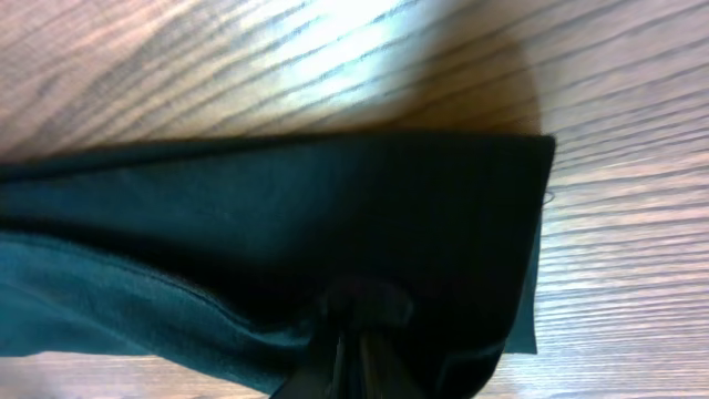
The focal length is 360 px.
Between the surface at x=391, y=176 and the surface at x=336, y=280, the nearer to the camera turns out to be the surface at x=391, y=176.
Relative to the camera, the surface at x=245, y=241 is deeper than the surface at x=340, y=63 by 2 in.
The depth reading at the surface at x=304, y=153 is 7 in.
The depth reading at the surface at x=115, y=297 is 10 in.
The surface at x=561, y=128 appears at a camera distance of 6 in.
